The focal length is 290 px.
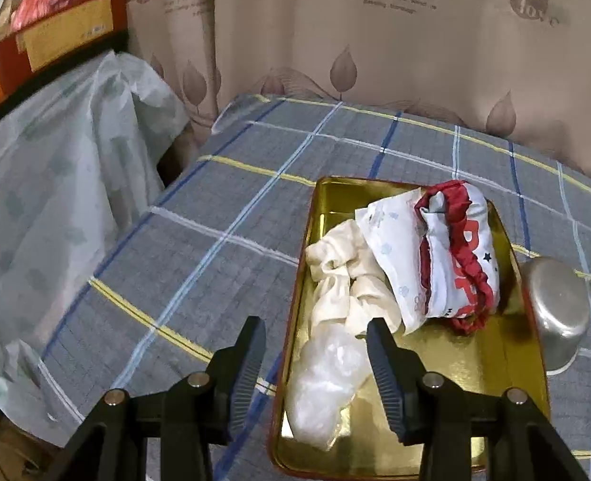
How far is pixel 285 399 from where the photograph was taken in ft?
0.484

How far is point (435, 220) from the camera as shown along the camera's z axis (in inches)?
7.55

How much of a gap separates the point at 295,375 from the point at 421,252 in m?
0.122

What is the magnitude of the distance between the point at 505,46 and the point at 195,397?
52.7 centimetres

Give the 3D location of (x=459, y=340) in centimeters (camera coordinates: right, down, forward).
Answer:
(13.0, 8.0, 19.7)

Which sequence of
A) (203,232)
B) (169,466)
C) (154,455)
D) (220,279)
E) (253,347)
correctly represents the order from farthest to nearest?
1. (203,232)
2. (220,279)
3. (154,455)
4. (253,347)
5. (169,466)

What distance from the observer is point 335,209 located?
283 millimetres

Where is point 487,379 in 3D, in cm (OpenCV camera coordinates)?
(14.8, 10.9, 17.2)

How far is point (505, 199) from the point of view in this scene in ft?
1.004

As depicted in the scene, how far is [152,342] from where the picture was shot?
0.677ft

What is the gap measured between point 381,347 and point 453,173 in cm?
33.0

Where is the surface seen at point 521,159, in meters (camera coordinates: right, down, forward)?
(0.371, -0.137, 0.361)

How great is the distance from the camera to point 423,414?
0.063 meters

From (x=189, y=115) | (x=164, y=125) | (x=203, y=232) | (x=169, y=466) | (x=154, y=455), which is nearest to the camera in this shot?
(x=169, y=466)

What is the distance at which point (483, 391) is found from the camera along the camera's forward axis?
0.166 metres

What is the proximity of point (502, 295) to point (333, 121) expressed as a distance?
348 mm

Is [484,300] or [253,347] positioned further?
[484,300]

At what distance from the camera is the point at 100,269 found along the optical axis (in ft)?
0.836

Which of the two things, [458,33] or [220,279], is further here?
[458,33]

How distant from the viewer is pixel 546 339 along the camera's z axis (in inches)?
6.30

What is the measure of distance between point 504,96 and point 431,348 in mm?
422

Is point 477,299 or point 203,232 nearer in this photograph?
point 477,299

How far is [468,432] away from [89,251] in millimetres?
729
